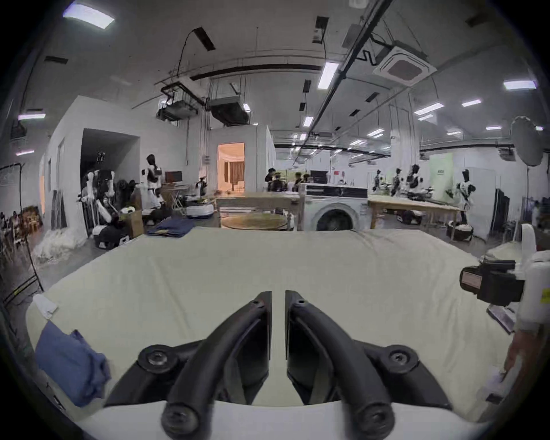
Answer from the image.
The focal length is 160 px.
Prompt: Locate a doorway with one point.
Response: (230, 166)

